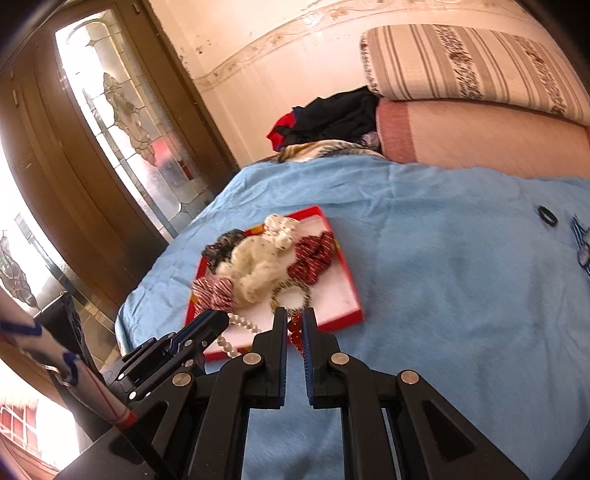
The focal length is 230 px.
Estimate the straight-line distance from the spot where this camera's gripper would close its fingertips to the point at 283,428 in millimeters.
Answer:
167

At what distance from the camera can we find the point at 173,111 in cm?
84.5

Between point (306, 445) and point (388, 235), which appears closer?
point (306, 445)

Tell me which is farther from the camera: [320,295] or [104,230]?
[104,230]

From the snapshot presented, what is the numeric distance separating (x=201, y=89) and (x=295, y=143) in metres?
0.713

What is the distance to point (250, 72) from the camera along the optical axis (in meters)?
0.806

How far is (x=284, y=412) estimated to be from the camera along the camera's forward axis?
209 millimetres

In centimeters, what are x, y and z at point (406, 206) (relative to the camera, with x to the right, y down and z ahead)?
(21.4, -8.9, 37.4)

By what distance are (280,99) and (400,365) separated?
108.3cm

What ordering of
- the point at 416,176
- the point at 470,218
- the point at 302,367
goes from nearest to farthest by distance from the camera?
the point at 302,367, the point at 470,218, the point at 416,176

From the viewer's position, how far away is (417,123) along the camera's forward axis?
0.448 metres

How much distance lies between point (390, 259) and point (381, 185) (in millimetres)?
225

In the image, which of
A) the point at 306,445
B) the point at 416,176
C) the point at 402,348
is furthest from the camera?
the point at 416,176

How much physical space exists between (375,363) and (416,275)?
135 mm

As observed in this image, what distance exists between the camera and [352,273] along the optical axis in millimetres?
326

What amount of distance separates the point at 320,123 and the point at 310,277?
0.617 meters

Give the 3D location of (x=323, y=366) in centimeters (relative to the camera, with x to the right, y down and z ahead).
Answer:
(1.2, 4.0, 7.3)

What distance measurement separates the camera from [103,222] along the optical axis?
0.688m

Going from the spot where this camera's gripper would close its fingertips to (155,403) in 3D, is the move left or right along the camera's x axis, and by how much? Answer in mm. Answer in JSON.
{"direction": "left", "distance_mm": 43}

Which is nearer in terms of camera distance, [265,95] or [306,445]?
[306,445]

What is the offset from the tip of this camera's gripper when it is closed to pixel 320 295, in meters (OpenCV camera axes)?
(0.040, 0.020, 0.182)

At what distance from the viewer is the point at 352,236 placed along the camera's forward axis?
38.3cm

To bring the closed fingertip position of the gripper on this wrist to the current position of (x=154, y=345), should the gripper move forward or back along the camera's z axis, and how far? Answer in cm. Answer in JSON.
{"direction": "forward", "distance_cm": 3.1}

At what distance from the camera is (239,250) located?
36.6cm

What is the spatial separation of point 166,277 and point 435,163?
76.0 cm

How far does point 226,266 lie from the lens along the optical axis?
35.9 centimetres

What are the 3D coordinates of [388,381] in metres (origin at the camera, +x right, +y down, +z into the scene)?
(0.034, 0.044, 0.065)
